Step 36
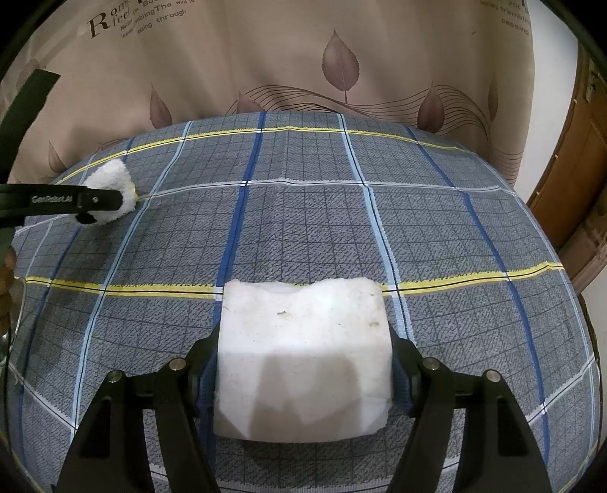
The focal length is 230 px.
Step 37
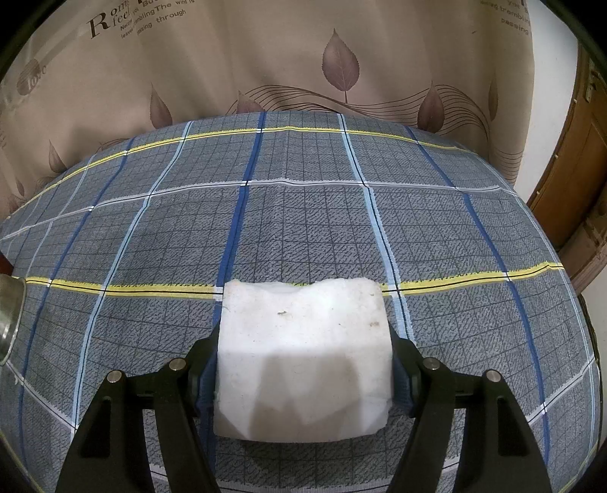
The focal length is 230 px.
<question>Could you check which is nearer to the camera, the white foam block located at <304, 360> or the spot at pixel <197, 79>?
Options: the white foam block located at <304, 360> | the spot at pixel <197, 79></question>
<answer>the white foam block located at <304, 360></answer>
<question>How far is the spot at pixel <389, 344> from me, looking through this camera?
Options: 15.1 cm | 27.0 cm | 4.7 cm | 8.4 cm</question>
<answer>8.4 cm</answer>
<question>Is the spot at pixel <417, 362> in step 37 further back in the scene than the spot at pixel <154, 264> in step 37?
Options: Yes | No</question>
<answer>No</answer>
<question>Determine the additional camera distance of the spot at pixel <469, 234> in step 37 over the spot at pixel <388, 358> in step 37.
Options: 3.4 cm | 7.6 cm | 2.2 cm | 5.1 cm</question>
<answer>7.6 cm</answer>
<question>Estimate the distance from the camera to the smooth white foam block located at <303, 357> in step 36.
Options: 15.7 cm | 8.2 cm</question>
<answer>8.2 cm</answer>
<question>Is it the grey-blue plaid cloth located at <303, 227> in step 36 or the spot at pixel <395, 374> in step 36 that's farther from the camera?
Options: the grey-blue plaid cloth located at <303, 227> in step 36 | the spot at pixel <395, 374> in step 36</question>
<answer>the grey-blue plaid cloth located at <303, 227> in step 36</answer>
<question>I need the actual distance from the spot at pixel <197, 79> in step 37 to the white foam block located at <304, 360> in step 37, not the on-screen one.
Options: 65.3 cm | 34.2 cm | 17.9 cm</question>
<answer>34.2 cm</answer>
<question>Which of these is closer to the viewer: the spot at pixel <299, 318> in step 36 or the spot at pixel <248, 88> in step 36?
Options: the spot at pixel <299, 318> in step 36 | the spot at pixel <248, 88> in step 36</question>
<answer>the spot at pixel <299, 318> in step 36</answer>
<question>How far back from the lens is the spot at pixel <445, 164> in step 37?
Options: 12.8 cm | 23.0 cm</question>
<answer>23.0 cm</answer>
